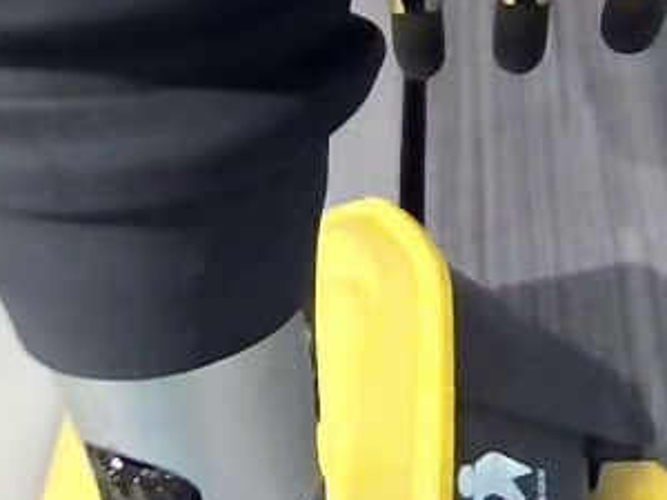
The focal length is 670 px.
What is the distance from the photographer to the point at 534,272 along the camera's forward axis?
2.573 feet

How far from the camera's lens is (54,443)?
54.4cm

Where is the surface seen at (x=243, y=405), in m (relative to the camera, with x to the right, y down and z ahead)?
(-0.008, 0.014, 0.065)

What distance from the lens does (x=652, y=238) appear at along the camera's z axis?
0.68m

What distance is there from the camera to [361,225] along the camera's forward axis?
1.317 feet

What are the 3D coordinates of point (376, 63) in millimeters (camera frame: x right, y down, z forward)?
(4, -17, 60)

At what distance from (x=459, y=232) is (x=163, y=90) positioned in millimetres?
868

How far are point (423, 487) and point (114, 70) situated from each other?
0.30 meters

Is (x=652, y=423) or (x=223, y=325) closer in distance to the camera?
(x=223, y=325)

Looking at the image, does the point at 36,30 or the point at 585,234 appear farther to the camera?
the point at 585,234

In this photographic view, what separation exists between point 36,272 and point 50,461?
1.769 feet

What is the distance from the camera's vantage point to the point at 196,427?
0.06 meters

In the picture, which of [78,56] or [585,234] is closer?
[78,56]

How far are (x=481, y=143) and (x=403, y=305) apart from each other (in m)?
0.62

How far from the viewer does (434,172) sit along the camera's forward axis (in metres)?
0.97

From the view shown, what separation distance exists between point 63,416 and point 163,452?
1.753 feet

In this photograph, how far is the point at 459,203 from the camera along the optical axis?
915mm

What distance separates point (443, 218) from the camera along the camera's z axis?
36.55 inches

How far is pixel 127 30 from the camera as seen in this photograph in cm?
4.5

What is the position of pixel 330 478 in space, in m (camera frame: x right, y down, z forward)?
(0.001, 0.112, 0.341)
